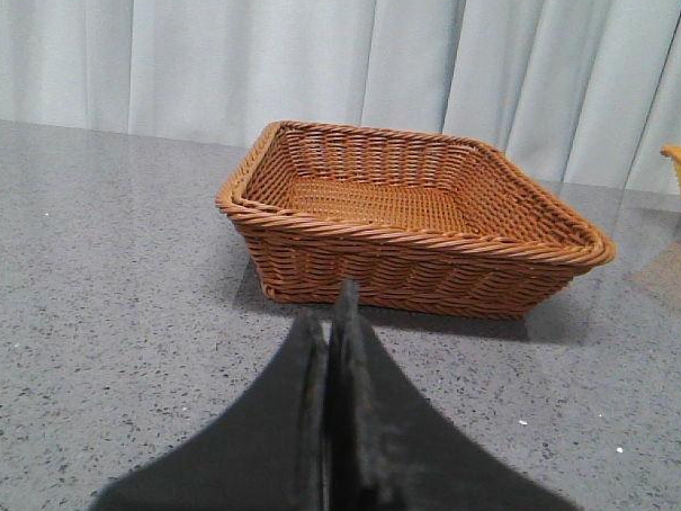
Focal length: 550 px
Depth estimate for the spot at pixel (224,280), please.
14.8 in

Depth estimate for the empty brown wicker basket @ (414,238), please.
12.0 in

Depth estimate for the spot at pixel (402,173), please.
24.3 in

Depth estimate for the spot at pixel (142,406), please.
9.9 in

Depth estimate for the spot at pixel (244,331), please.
12.6 in

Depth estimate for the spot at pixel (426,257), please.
12.4 in

